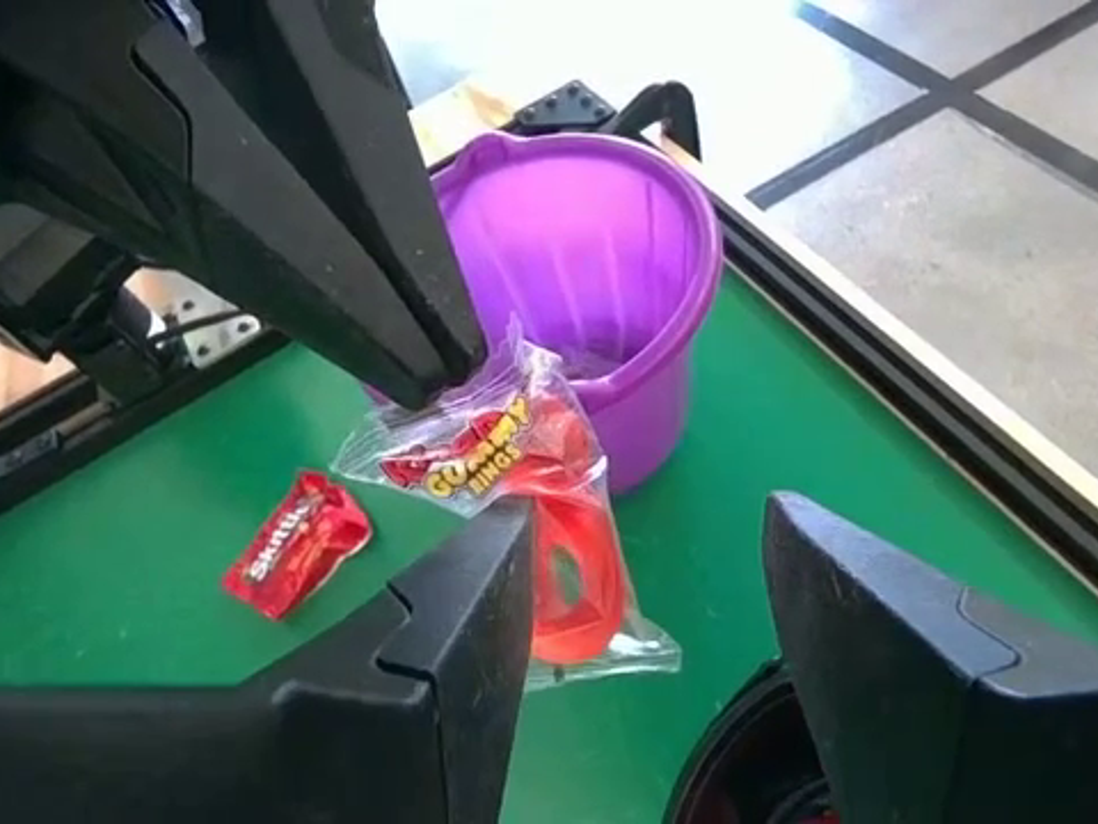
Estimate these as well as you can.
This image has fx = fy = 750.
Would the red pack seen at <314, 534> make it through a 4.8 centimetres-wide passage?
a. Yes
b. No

b

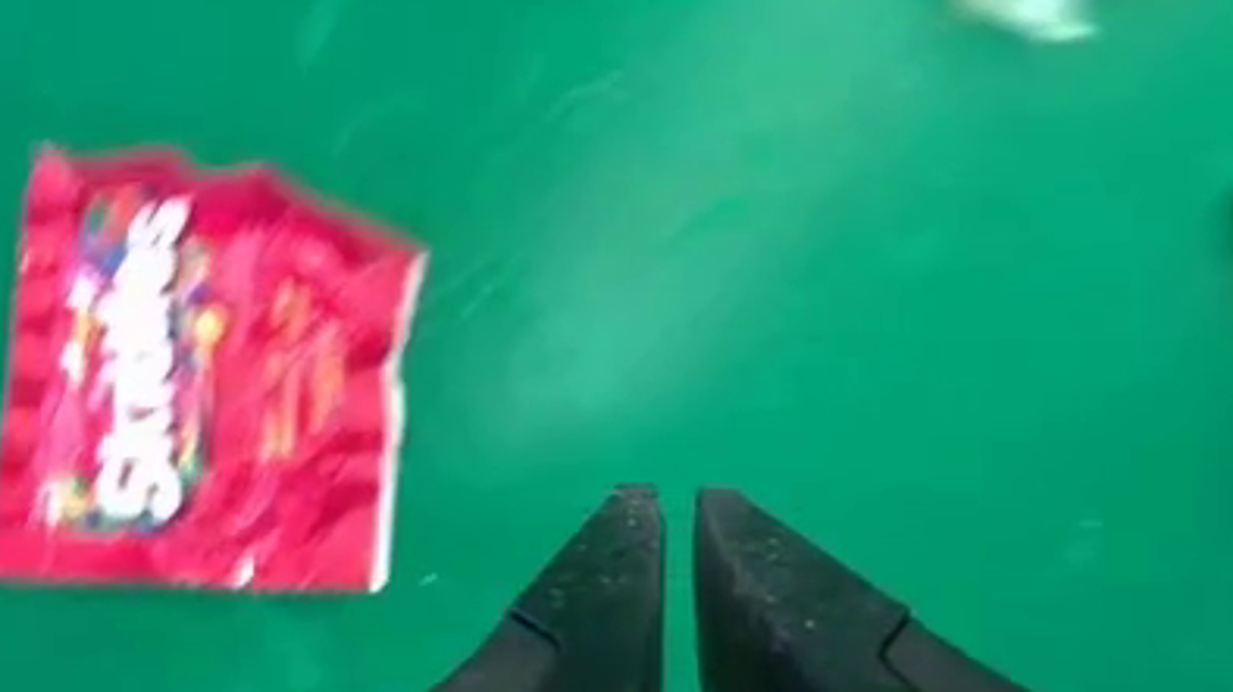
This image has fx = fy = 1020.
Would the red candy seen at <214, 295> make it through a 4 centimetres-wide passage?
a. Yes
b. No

b

